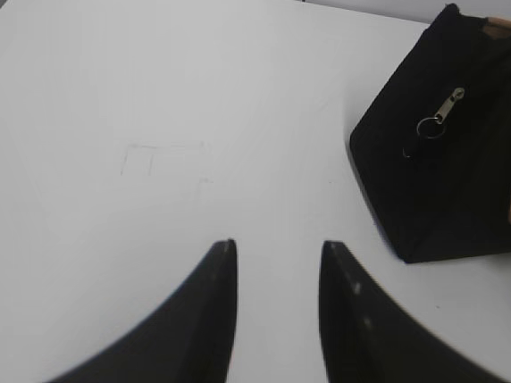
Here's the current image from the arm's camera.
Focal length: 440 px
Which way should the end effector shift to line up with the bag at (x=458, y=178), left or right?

The answer is right.

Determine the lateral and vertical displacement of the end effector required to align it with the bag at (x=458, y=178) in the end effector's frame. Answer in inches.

It's 5.7 inches to the right and 2.6 inches down in the gripper's frame.

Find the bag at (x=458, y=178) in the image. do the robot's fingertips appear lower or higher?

In the image, the robot's fingertips appear lower than the bag at (x=458, y=178).

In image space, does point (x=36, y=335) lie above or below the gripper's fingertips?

Point (x=36, y=335) appears below the gripper's fingertips in the image.

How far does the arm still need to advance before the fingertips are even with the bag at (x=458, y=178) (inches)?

8.7 inches more.

